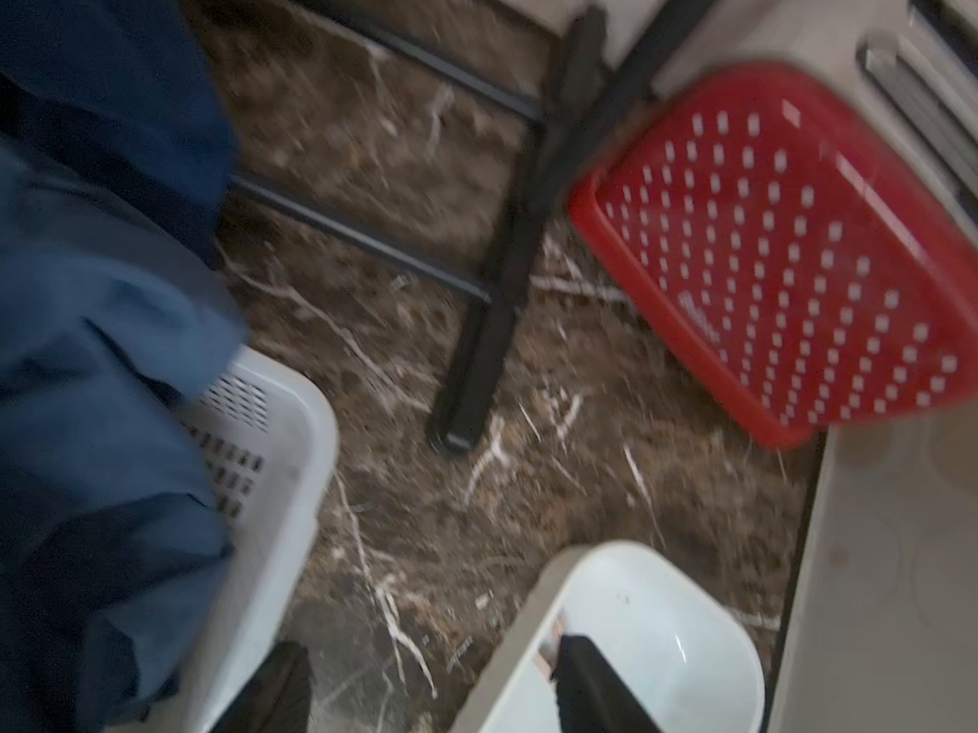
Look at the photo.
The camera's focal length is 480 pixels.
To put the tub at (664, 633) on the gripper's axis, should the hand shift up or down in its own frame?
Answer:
down
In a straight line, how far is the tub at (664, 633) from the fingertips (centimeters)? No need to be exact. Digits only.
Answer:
36
